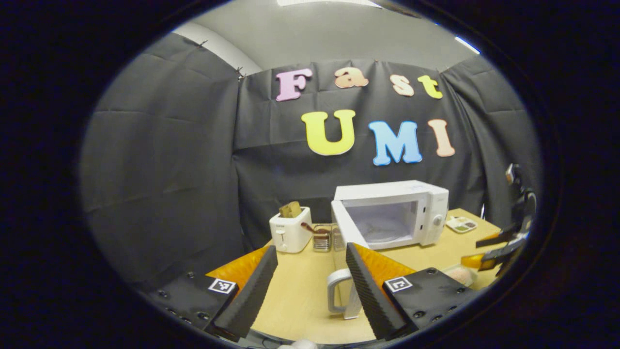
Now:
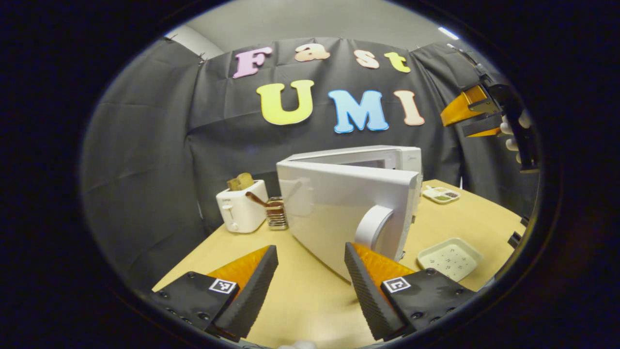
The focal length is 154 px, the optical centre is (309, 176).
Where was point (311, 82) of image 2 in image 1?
[352, 113]
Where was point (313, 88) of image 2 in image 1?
[354, 118]
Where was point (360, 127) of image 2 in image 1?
[397, 159]
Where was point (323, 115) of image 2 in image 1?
[364, 146]
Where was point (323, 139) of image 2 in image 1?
[363, 170]
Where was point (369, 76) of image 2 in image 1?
[405, 104]
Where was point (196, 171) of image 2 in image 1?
[241, 190]
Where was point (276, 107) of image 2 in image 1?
[321, 137]
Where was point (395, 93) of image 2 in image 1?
[429, 123]
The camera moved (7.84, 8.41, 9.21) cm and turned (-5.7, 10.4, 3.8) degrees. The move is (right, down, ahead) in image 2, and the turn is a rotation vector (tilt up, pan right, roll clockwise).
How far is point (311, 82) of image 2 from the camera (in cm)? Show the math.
Same point in image 1: (352, 113)
Lens distortion: too large to triangulate
Depth ≈ 81.3 cm
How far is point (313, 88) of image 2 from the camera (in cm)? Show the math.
Same point in image 1: (354, 118)
Lens distortion: too large to triangulate
Depth ≈ 82.1 cm
